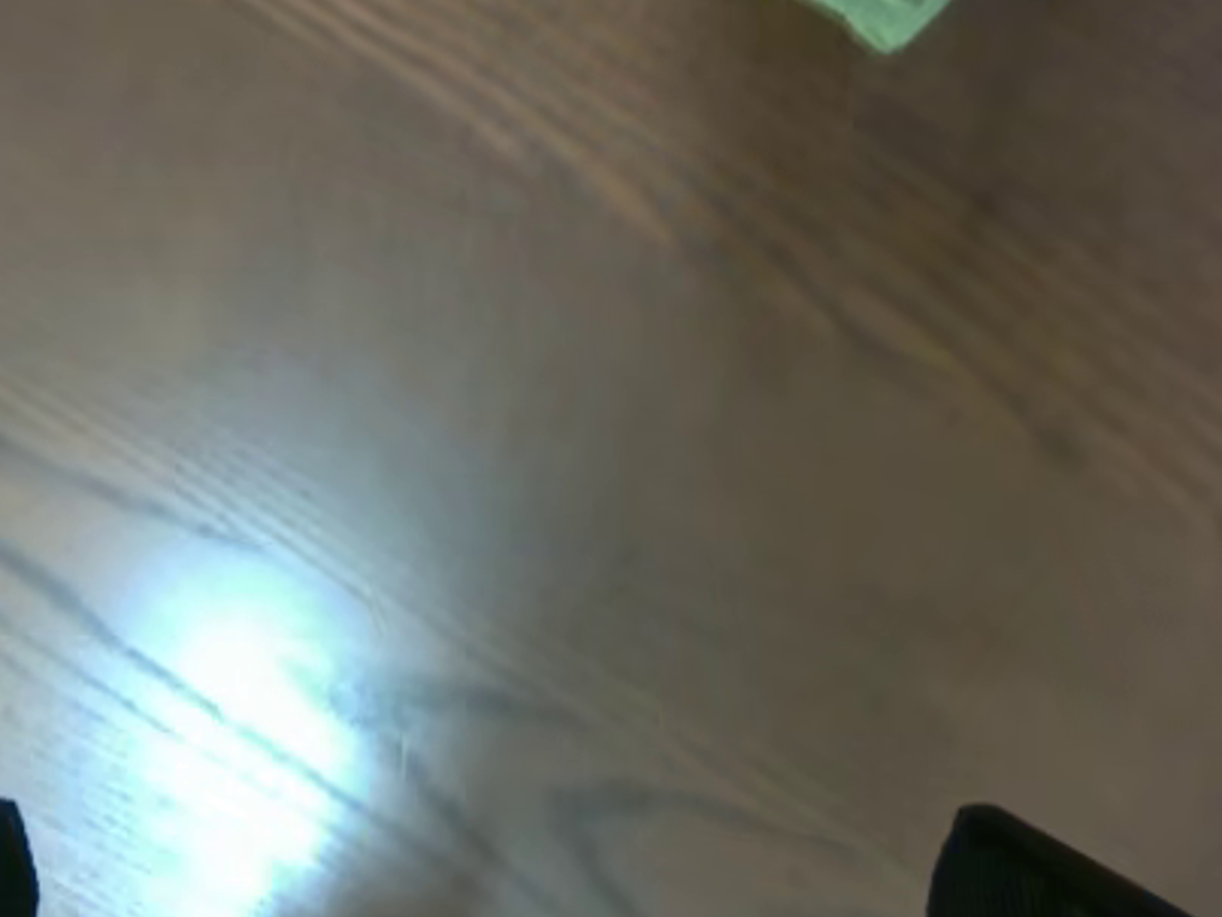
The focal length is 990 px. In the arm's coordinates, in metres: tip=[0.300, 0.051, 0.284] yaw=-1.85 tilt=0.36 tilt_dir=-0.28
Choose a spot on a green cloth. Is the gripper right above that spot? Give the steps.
Green cloth: pixel (893, 7)
Going straight down, the gripper lands at: (470, 517)
Error right in the image: about 0.149 m
Error up in the image: about 0.186 m
Image right, in the arm's axes = (cos(yaw), sin(yaw)) = (cos(-1.85), sin(-1.85)) = (-0.276, -0.961)
Image up, in the arm's axes = (-sin(yaw), cos(yaw)) = (0.961, -0.276)
Move = error right * image right + error up * image up = 0.149 * (-0.276, -0.961) + 0.186 * (0.961, -0.276) = (0.138, -0.195) m
New position = tip + move = (0.300, 0.051) + (0.138, -0.195) = (0.438, -0.144) m
Distance to move = sqrt(0.138^2 + (-0.195)^2) = 0.239 m
Lined up (within 0.02 m)? 0.239 >= 0.02, so no
